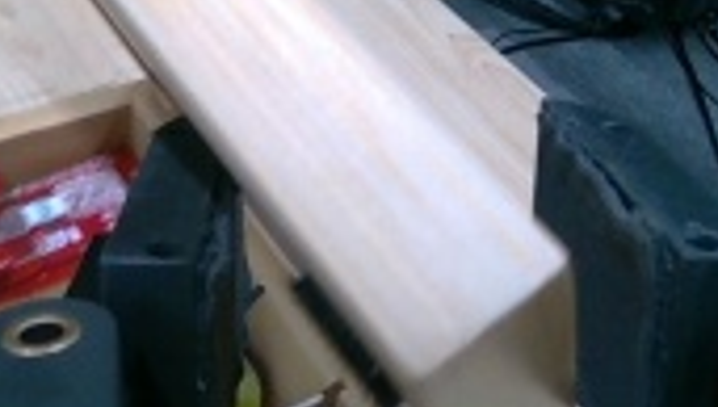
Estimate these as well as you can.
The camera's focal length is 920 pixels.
Q: Along the viewing direction, how far away is the surface at (673, 266)?
A: about 2.9 inches
Q: From where this photo was taken, how far away is the surface at (115, 119)?
A: about 13.5 inches
Q: At what distance from the camera does the surface at (636, 274) appear?
A: about 3.1 inches
Q: Is the distance from the camera to the surface at (459, 123) smaller than the distance from the camera to the surface at (94, 388)?
A: no
Q: Could you tell me how far apart the surface at (459, 123) and the surface at (94, 388) really are?
A: about 17.3 inches
Q: What depth does the camera see the surface at (136, 111) at?
A: about 13.5 inches
